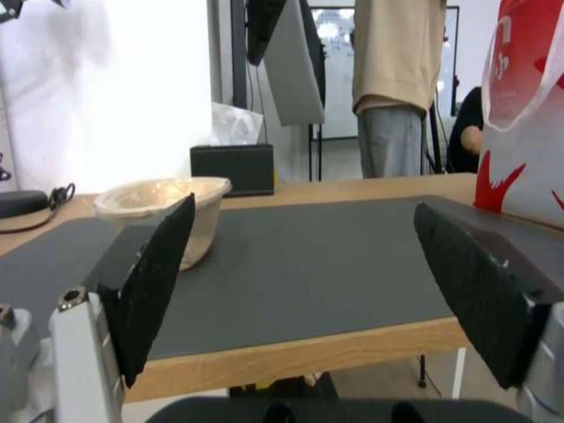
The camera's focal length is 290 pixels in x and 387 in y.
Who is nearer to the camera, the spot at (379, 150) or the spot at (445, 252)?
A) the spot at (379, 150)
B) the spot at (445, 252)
B) the spot at (445, 252)
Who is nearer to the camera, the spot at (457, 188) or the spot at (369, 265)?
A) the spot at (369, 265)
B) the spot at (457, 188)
A) the spot at (369, 265)
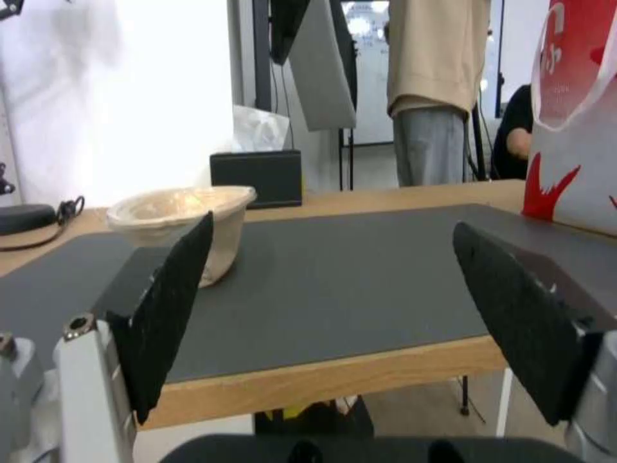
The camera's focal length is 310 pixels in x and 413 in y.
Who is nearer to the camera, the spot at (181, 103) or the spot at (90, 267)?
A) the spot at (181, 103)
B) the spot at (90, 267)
B) the spot at (90, 267)
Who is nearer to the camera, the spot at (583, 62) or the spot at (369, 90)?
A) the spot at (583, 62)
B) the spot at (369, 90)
A) the spot at (583, 62)
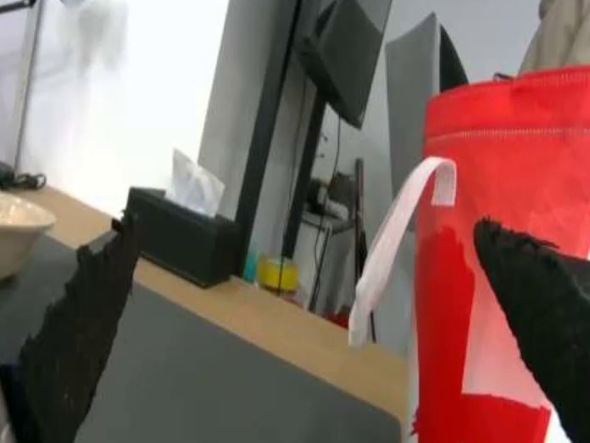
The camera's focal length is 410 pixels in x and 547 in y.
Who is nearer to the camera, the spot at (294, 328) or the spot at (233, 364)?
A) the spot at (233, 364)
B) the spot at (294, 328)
A) the spot at (233, 364)
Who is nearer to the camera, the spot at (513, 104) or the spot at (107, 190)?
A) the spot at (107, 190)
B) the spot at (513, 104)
B) the spot at (513, 104)
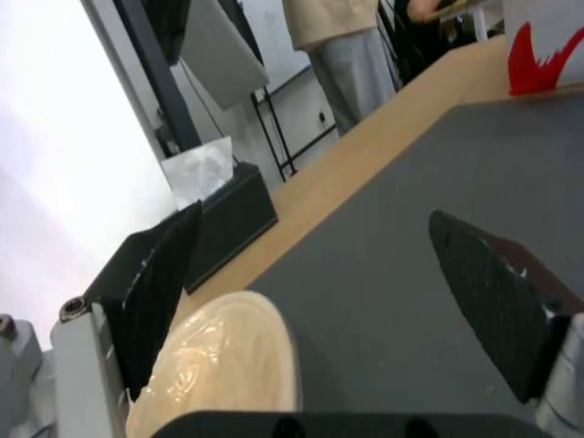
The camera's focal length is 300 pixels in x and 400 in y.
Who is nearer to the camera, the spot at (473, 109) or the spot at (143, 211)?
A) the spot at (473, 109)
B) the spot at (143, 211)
A) the spot at (473, 109)
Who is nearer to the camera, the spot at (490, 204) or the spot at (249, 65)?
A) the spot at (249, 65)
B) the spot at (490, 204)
B) the spot at (490, 204)
